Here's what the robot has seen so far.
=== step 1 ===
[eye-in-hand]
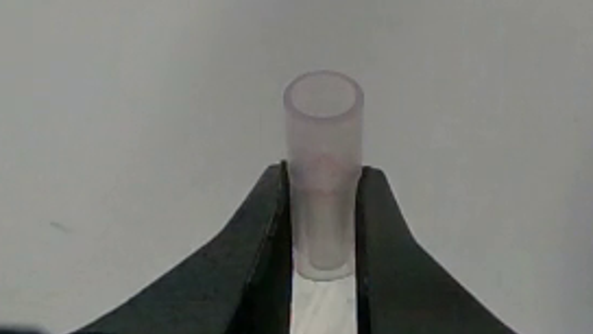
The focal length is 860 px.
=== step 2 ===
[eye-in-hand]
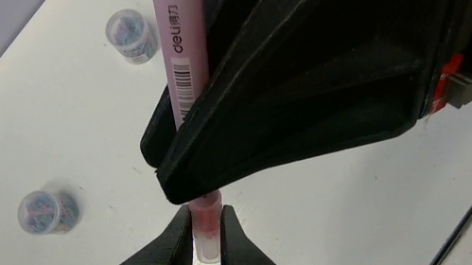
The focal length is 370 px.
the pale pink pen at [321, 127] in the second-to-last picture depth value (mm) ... 134
